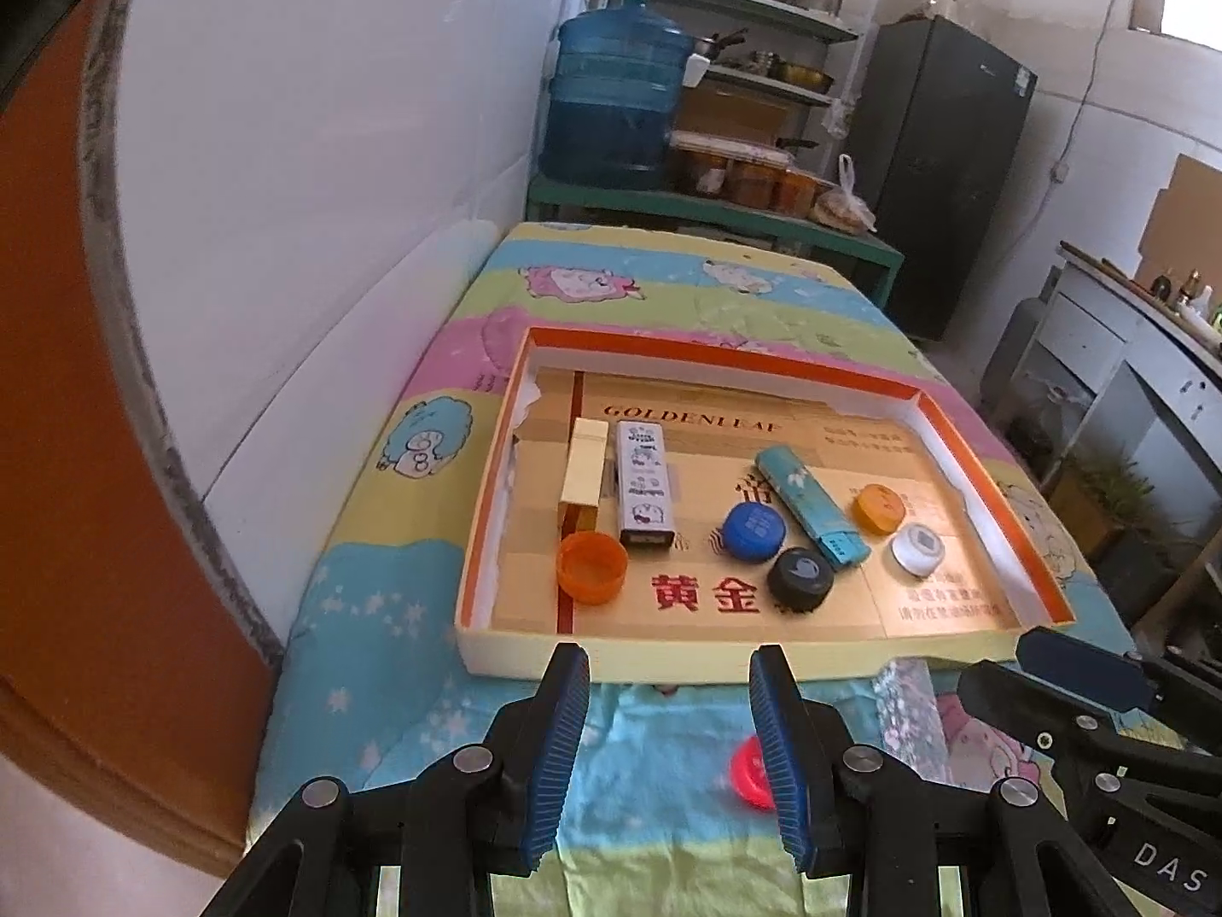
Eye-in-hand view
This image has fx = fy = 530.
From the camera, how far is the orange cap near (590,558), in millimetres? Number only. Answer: 224
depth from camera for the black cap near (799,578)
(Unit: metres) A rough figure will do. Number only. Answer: 0.24
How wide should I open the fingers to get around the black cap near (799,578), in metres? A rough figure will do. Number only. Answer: 0.03
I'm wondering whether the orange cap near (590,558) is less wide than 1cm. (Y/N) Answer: N
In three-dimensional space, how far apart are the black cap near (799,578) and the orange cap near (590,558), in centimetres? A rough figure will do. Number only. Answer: 9
